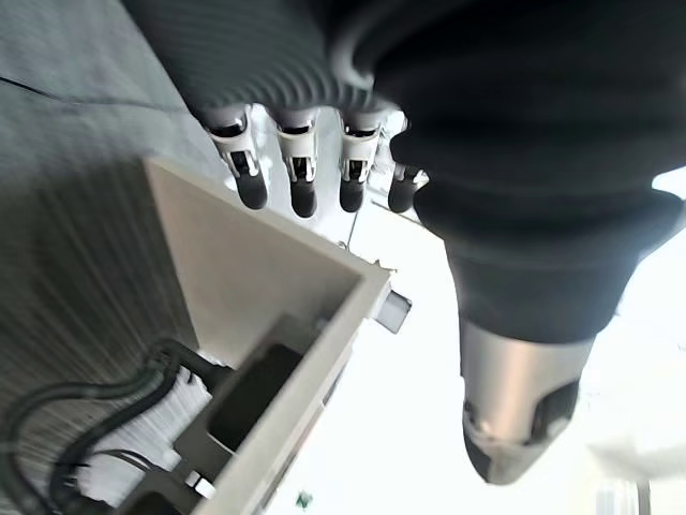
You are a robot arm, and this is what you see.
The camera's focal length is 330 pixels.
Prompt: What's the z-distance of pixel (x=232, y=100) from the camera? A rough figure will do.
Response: It's about 0.09 meters away.

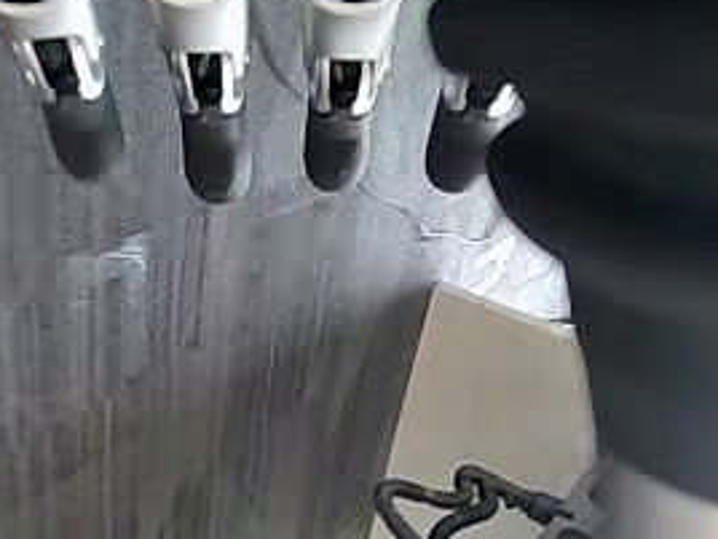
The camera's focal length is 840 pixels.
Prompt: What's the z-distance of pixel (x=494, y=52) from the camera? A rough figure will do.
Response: It's about 0.07 meters away.

